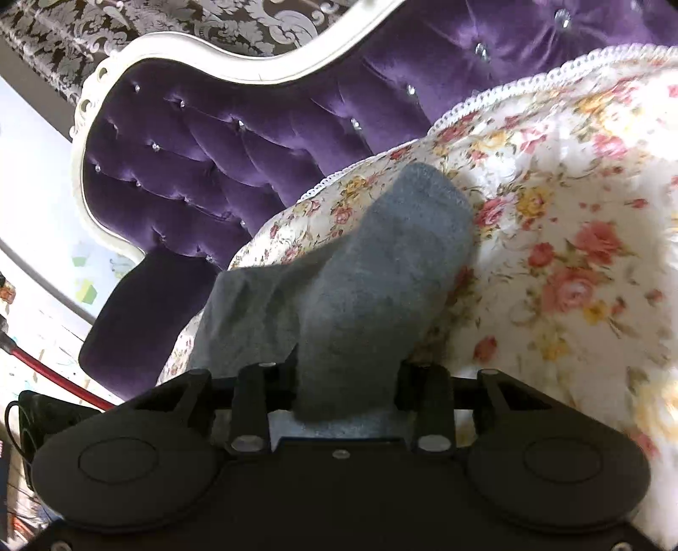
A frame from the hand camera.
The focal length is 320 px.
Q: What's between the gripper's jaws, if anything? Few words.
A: a grey cloth
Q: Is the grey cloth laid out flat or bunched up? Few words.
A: bunched up
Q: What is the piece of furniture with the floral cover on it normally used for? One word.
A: sleeping
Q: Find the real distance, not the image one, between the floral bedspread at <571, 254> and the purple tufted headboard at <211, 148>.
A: The distance from the floral bedspread at <571, 254> to the purple tufted headboard at <211, 148> is 524 mm.
